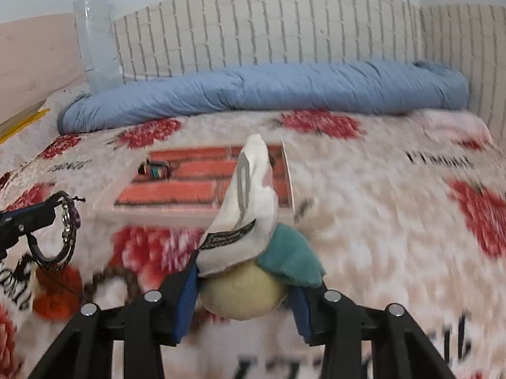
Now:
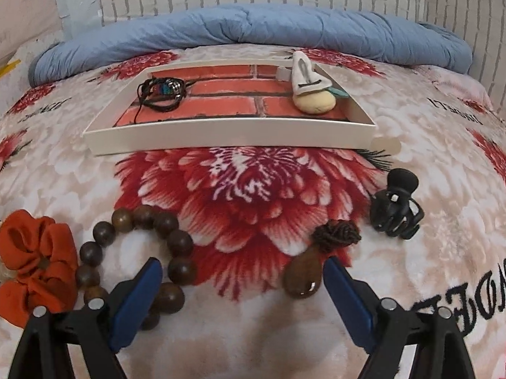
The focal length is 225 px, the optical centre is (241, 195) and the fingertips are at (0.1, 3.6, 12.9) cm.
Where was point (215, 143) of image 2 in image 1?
[172, 226]
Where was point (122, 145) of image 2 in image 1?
[117, 220]
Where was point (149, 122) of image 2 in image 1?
[138, 205]
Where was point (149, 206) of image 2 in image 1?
[123, 266]
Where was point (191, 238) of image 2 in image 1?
[141, 288]
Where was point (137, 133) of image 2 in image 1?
[125, 215]
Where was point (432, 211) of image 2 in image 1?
[336, 286]
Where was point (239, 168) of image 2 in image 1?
[181, 246]
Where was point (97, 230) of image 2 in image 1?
[95, 275]
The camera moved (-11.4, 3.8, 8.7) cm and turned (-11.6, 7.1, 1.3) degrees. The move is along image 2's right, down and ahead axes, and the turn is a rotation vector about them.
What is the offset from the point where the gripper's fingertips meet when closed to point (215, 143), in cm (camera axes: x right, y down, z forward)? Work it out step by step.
Same point in image 1: (172, 226)
Lens distortion: small
Without the rotation = (172, 226) rotated by (11.6, -7.1, -1.3) degrees = (141, 182)
Shift in x = 141 - 215 = -74 px
Pixels from centre = 141 - 241 = -100 px
Depth = (focal length · move right - pixels from centre · move ahead) / shift = (225 · (-11.4) - (-100) · 8.7) / (-74) = (-2565 - (-870)) / (-74) = -1695 / (-74) = 22.9 cm
Right of the camera ≈ -2.7 cm
Down from the camera ≈ -5.5 cm
Offset = (right, down, depth) - fingertips = (-2.7, -5.5, 22.9) - (0.1, 3.6, 12.9) = (-2.8, -9.1, 10.0) cm
Between the fingers? no
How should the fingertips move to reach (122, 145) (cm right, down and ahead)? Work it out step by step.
Same point in image 1: (117, 220)
Lens distortion: too large to triangulate
Depth by eye ≈ 21.6 cm
Right of the camera ≈ -13.0 cm
Down from the camera ≈ -5.5 cm
Offset = (right, down, depth) - fingertips = (-13.0, -5.5, 21.6) - (0.1, 3.6, 12.9) = (-13.1, -9.1, 8.7) cm
Between the fingers? no
